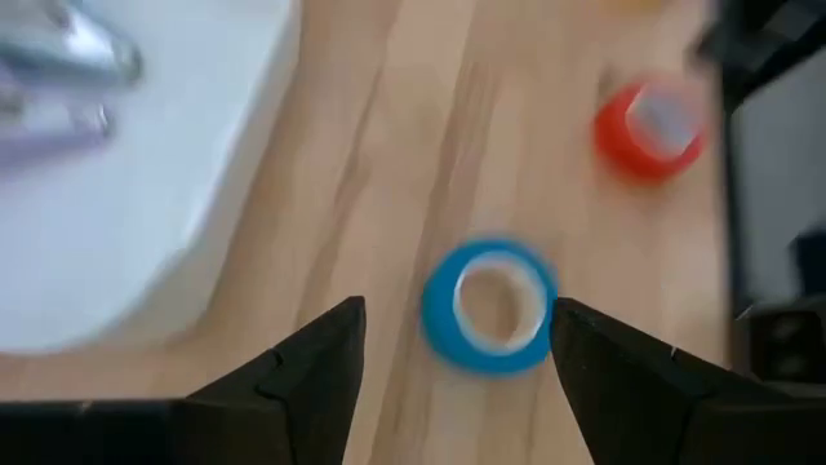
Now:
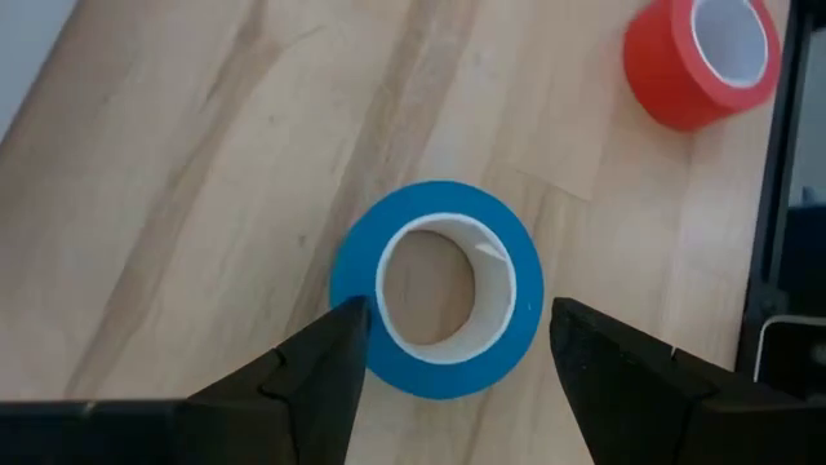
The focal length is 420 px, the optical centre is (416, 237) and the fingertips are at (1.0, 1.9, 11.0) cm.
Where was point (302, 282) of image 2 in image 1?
[402, 319]
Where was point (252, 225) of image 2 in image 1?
[366, 284]
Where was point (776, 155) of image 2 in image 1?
[725, 192]
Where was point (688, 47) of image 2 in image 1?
[634, 132]
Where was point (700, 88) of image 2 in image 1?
[649, 156]
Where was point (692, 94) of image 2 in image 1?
[645, 161]
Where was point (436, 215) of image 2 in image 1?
[484, 260]
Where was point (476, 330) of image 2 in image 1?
[521, 333]
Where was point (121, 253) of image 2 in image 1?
[291, 315]
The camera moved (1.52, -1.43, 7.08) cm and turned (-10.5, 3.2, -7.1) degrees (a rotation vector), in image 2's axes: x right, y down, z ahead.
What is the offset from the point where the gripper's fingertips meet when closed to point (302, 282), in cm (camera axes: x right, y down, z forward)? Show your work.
In image 1: (402, 319)
Lens distortion: small
Without the rotation = (402, 319) rotated by (10.5, -3.2, 7.1) degrees = (374, 238)
Parallax in x = 374 - 302 = 72 px
Pixels from centre = 374 - 416 = -42 px
Depth = (focal length · move right - pixels from centre · move ahead) / parallax = (420 · 1.52 - (-42) · 7.08) / 72 = (638.4 - (-297.36)) / 72 = 935.76 / 72 = 13.0 cm
Right of the camera = (x - centre x) · depth / focal length = (302 - 416) · 13.0 / 420 = -3.5 cm
Down from the camera = (y - centre y) · depth / focal length = (282 - 237) · 13.0 / 420 = 1.4 cm
Offset = (right, down, depth) - fingertips = (-3.5, 1.4, 13.0) - (1.0, 1.9, 11.0) = (-4.5, -0.5, 2.0) cm
Between the fingers? no
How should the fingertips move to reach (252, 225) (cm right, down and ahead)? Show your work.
In image 1: (366, 284)
Lens distortion: small
Without the rotation = (366, 284) rotated by (10.5, -3.2, 7.1) degrees = (341, 199)
Parallax in x = 341 - 252 = 89 px
Pixels from centre = 341 - 416 = -75 px
Depth = (focal length · move right - pixels from centre · move ahead) / parallax = (420 · 1.52 - (-75) · 7.08) / 89 = (638.4 - (-531)) / 89 = 1169.4 / 89 = 13.1 cm
Right of the camera = (x - centre x) · depth / focal length = (252 - 416) · 13.1 / 420 = -5.1 cm
Down from the camera = (y - centre y) · depth / focal length = (225 - 237) · 13.1 / 420 = -0.4 cm
Offset = (right, down, depth) - fingertips = (-5.1, -0.4, 13.1) - (1.0, 1.9, 11.0) = (-6.1, -2.3, 2.1) cm
Between the fingers? no
